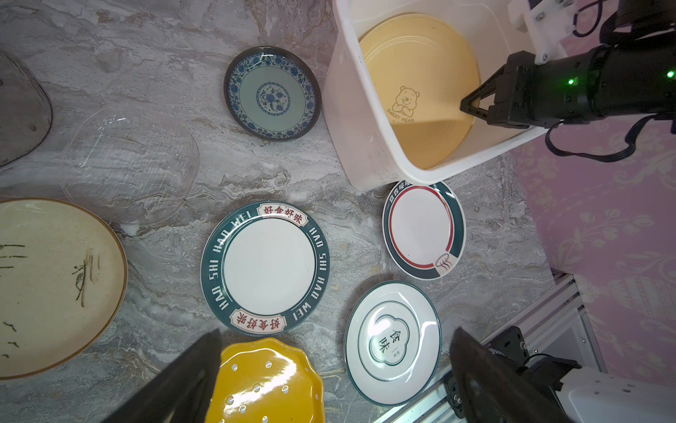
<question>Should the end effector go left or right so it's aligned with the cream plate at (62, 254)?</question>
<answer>Left.</answer>
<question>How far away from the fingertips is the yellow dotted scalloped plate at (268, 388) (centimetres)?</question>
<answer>Around 32.2 cm.</answer>
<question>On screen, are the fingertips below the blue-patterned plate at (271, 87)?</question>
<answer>Yes.</answer>
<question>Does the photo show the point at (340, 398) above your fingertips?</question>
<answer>No.</answer>
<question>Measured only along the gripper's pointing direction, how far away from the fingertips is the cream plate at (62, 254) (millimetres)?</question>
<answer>Around 175 mm.</answer>
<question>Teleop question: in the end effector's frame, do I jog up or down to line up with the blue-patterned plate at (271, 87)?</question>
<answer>Up.</answer>
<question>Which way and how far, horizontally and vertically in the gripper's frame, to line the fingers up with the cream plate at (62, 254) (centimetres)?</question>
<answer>Left: 32.8 cm and down: 8.9 cm.</answer>
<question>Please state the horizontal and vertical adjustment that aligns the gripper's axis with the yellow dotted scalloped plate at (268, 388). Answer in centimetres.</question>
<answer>Left: 9.2 cm and down: 27.9 cm.</answer>
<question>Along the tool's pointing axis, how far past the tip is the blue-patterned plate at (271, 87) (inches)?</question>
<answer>Around 14.8 in.</answer>
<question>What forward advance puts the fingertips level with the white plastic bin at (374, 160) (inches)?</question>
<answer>Around 9.2 in.</answer>
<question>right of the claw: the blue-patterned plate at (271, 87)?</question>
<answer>No.</answer>
